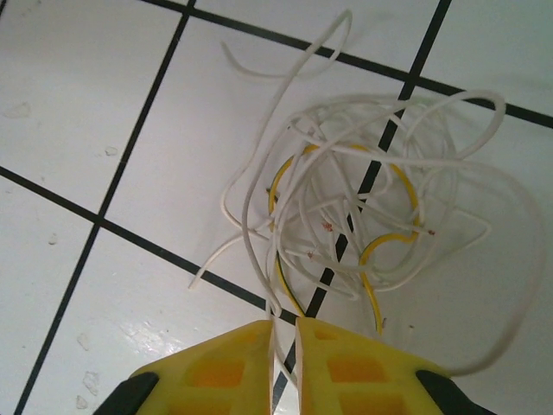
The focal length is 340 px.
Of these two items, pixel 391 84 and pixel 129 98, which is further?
pixel 129 98

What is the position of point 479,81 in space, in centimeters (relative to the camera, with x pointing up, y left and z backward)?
(4.6, -7.3, -12.1)

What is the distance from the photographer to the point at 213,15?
0.145 m

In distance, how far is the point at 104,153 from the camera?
5.96 inches

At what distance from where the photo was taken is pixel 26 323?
0.153 meters

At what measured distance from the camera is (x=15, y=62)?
0.545ft

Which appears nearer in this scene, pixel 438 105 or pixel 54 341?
pixel 438 105

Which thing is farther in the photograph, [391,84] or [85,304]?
[85,304]

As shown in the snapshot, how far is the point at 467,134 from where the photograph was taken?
121mm

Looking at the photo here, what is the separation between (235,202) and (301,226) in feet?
0.094

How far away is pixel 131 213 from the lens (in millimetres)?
146

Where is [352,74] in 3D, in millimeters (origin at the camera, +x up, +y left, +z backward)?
(52, -30, -131)

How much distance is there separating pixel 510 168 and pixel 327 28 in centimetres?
8.5

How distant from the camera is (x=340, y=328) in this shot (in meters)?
0.082

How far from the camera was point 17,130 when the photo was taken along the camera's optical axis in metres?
0.163

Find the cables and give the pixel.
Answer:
[362,207]

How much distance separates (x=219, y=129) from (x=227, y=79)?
2.1cm

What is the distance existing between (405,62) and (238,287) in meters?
0.107
